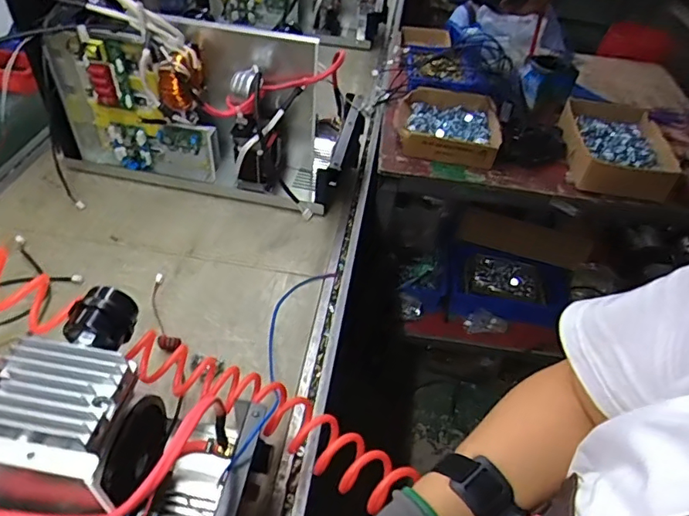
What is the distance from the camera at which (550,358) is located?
1.31 meters

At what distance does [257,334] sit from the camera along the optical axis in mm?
732

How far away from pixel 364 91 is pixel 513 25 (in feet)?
1.24

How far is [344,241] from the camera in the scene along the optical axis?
896 mm

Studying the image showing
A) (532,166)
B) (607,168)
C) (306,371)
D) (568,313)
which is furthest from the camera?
(532,166)

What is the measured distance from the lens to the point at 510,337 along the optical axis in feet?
4.30

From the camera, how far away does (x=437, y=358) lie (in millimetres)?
1465

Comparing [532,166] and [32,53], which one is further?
[532,166]

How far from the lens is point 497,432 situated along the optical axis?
40.2 centimetres

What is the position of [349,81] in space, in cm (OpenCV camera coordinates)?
(1.2, -43.1, 126.4)

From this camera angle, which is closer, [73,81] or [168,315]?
[168,315]

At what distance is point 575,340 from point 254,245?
0.61 m

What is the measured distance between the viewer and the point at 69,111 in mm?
896

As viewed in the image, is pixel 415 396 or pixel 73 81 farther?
pixel 415 396

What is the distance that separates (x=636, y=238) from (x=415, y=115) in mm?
810

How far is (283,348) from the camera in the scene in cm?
71.8

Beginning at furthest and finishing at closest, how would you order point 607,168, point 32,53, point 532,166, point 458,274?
point 458,274, point 532,166, point 607,168, point 32,53

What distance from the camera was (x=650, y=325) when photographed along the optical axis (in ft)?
0.98

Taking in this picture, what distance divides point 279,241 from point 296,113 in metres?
0.28

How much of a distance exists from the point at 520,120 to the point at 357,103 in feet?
1.19

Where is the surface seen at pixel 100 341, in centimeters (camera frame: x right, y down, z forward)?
(-22.2, 7.6, 47.0)

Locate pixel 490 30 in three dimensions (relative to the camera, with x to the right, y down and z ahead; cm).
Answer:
(31.6, -49.0, 111.5)

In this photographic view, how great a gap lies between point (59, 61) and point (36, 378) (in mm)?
631
